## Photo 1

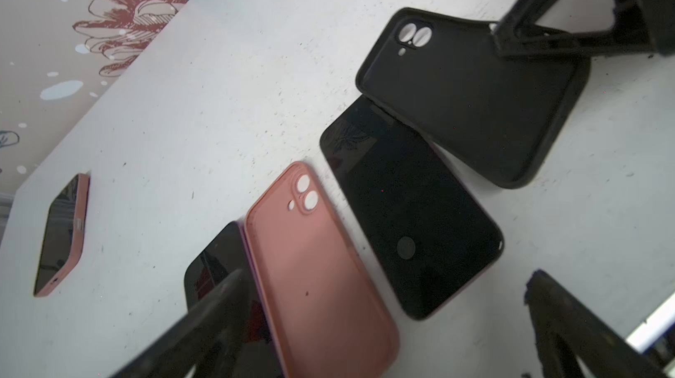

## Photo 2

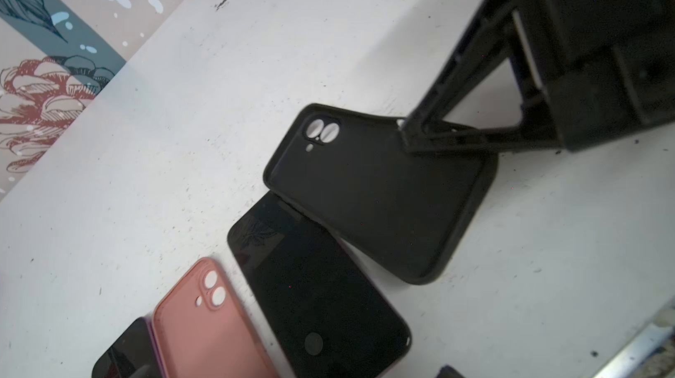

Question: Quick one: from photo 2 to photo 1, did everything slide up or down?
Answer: up

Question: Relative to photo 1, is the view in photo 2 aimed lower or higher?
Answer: higher

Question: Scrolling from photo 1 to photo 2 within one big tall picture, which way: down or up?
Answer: up

